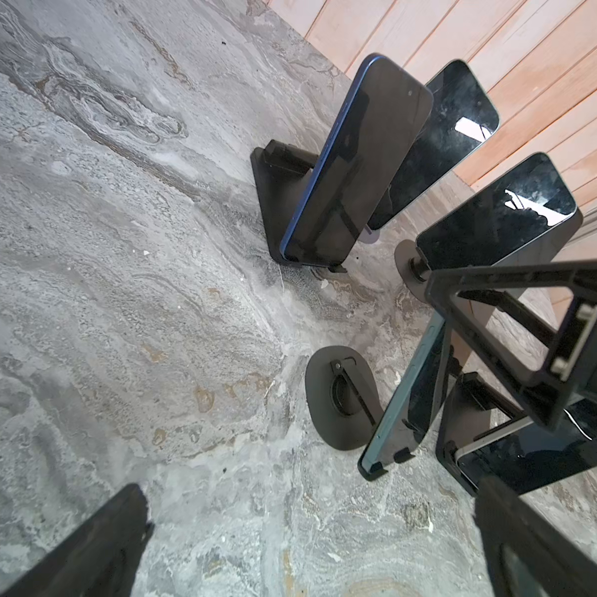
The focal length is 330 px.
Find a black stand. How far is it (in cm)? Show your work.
Pixel: (281, 162)
Endpoints: (270, 254), (286, 144)
Apparent size = sqrt((286 - 270)^2 + (254 - 144)^2) = 111 px
Physical size ≈ 10.4 cm
Depth = focal length * physical size / apparent size = 330 * 10.4 / 111 = 30.9 cm
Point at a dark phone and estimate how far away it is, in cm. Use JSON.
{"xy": [384, 113], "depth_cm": 23.0}
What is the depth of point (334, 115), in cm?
45.6
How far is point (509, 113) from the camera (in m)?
0.589
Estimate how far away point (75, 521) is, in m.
0.164
